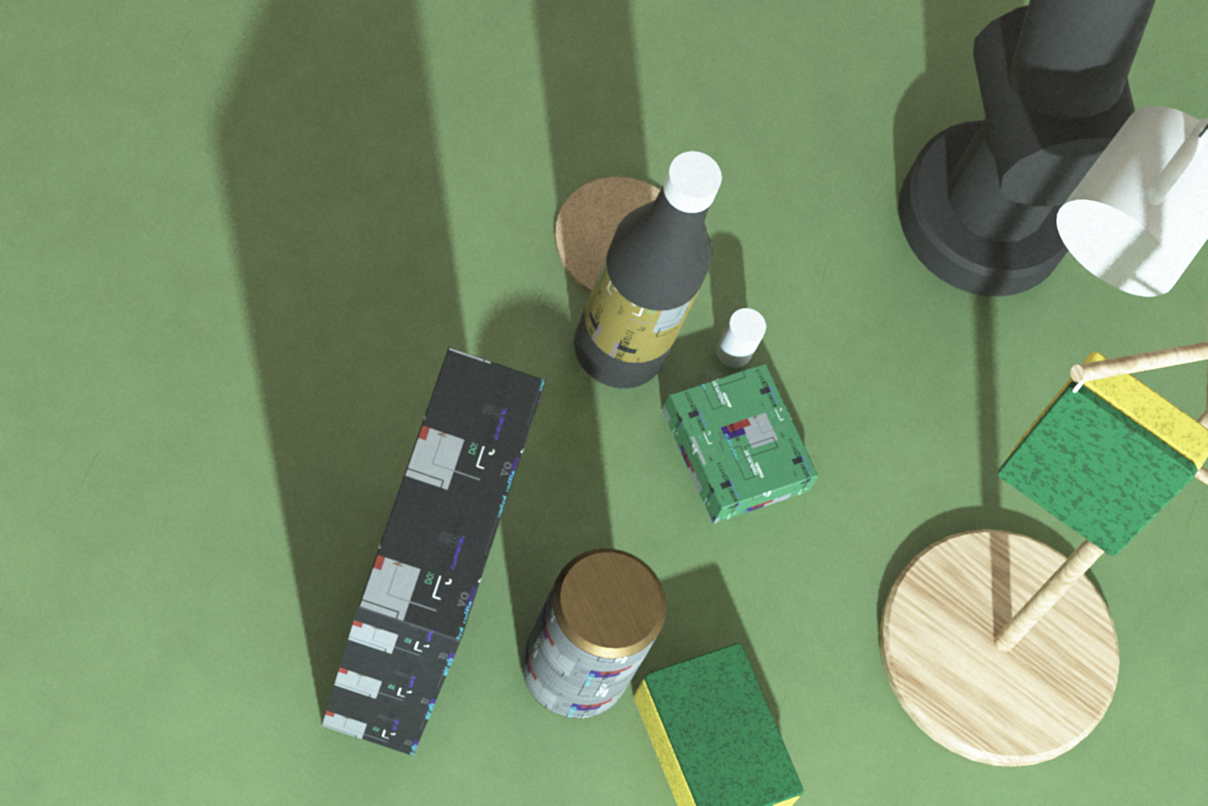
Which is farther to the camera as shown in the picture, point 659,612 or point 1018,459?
point 659,612

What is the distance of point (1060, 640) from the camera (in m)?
1.78

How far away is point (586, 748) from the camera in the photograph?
170.7 cm

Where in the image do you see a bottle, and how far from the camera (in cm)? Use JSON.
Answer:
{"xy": [649, 278], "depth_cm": 167.6}

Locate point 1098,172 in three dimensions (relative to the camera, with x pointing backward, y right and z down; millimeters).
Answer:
(-1595, 277, -129)

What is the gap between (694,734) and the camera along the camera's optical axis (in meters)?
1.68

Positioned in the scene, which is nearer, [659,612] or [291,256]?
[659,612]

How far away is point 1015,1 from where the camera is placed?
78.02 inches

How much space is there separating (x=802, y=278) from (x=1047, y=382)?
17.4 centimetres

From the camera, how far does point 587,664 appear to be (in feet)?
5.32

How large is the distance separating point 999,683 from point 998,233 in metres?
0.30

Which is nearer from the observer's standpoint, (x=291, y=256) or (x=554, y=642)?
(x=554, y=642)

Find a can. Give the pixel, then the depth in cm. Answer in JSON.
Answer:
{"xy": [593, 632], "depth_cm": 160.6}

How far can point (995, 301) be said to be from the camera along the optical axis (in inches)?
74.09

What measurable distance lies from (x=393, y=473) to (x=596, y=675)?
8.19 inches

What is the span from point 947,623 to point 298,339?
440 millimetres

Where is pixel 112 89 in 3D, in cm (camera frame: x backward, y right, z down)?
(-182.7, -31.5, -20.1)

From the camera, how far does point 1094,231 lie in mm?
1602

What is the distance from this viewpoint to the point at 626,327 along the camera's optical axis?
5.679ft
